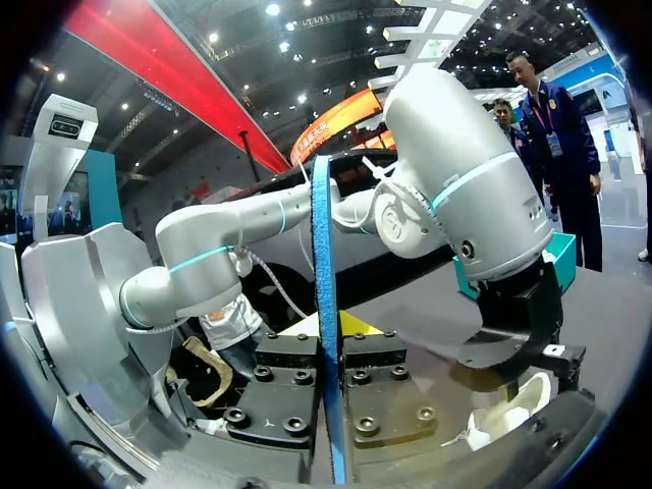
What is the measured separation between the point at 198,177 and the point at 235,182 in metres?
1.294

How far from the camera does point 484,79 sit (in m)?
4.743

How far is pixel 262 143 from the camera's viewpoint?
6210mm

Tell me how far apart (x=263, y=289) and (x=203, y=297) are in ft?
8.360

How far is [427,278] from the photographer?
923mm

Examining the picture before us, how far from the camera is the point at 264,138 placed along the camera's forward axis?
20.033 feet

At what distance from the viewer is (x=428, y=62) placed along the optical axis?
4.635 meters

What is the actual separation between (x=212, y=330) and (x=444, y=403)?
1.204 meters

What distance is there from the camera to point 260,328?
1192 millimetres

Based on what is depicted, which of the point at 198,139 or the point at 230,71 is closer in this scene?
the point at 230,71

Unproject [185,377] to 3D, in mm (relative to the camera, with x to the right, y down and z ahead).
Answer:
(-1251, 1238, 1243)

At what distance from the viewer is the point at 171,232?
291 millimetres

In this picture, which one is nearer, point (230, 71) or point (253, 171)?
point (230, 71)

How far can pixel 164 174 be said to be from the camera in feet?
17.428

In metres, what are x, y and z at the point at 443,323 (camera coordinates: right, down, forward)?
(0.355, 0.279, 0.570)

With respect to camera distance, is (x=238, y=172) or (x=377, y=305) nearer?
(x=377, y=305)

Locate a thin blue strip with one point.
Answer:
[326,256]

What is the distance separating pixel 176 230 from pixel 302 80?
6.323m
